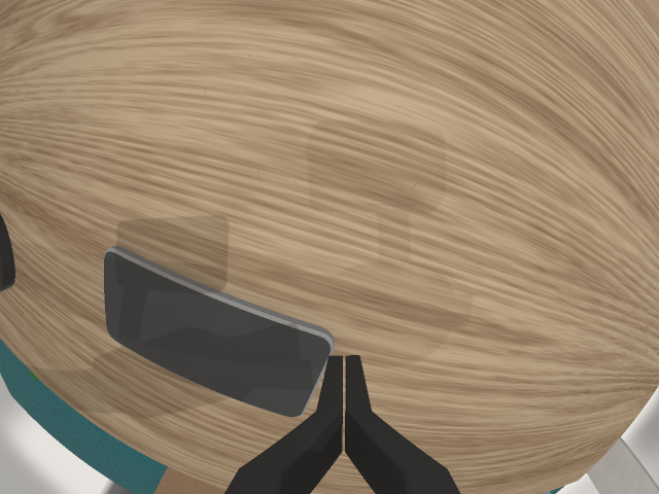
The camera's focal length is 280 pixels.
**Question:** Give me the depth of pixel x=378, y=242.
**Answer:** 135mm

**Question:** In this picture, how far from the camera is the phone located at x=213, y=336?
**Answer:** 144mm

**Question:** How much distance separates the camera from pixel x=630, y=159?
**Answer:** 111mm

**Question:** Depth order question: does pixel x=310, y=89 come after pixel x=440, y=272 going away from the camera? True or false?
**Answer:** False

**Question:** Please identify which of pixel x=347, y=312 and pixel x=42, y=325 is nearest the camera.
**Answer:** Pixel x=347, y=312

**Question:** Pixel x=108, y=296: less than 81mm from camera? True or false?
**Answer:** False

